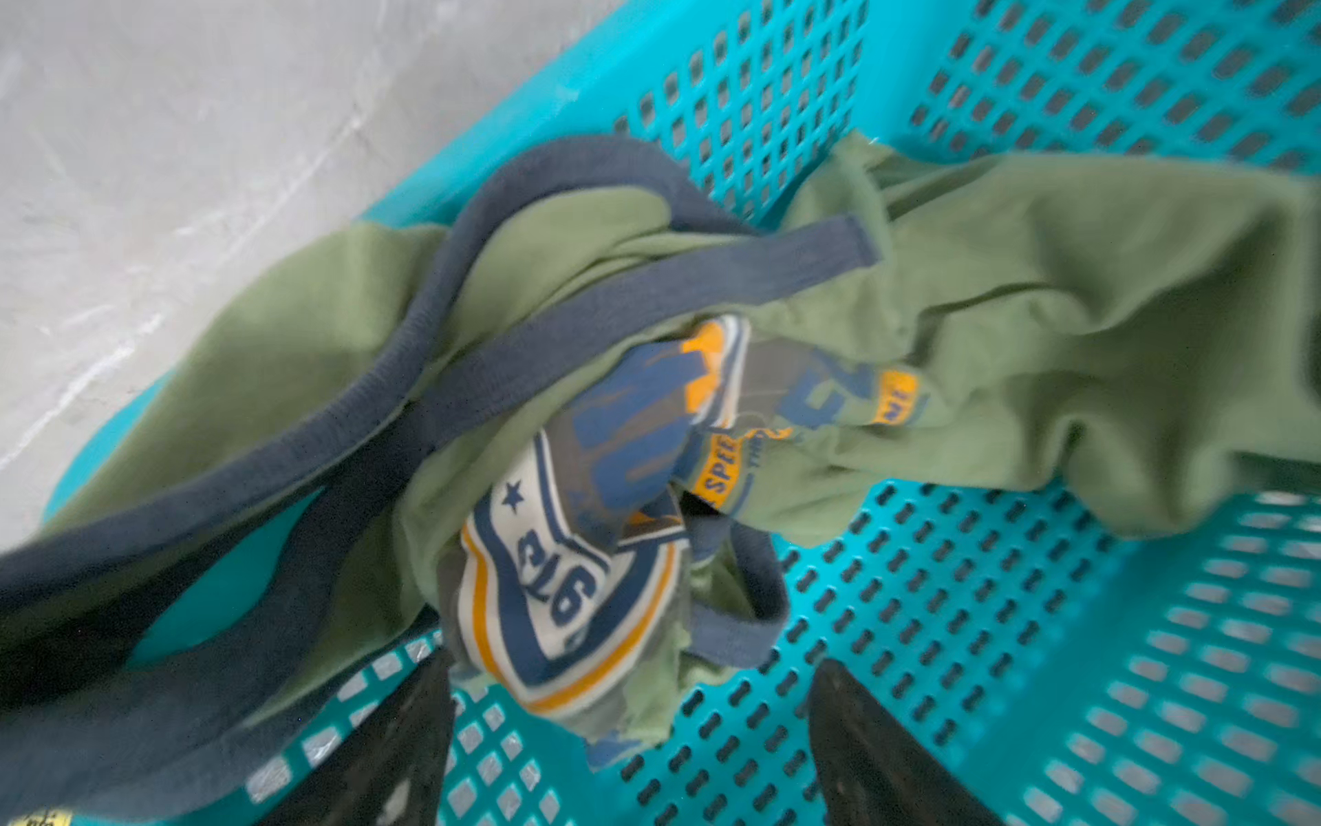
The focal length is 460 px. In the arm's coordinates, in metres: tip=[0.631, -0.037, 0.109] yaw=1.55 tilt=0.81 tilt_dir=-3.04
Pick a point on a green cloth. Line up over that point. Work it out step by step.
Green cloth: at (1089, 299)
Spot straight below the gripper: (638, 661)
Error right in the picture ≈ 0.146 m
Error up in the picture ≈ 0.098 m
Picture right, in the arm's axes = (cos(yaw), sin(yaw)) = (cos(1.55), sin(1.55)) = (0.021, 1.000)
Picture up, in the arm's axes = (-sin(yaw), cos(yaw)) = (-1.000, 0.021)
Move = error right × picture right + error up × picture up = 0.146 × (0.021, 1.000) + 0.098 × (-1.000, 0.021) = (-0.095, 0.148) m
Goal = tip + move = (0.631, -0.037) + (-0.095, 0.148) = (0.536, 0.111) m
Distance to move = √((-0.095)² + 0.148²) = 0.176 m
Already lined up (within 0.02 m)? 0.176 ≥ 0.02, so no
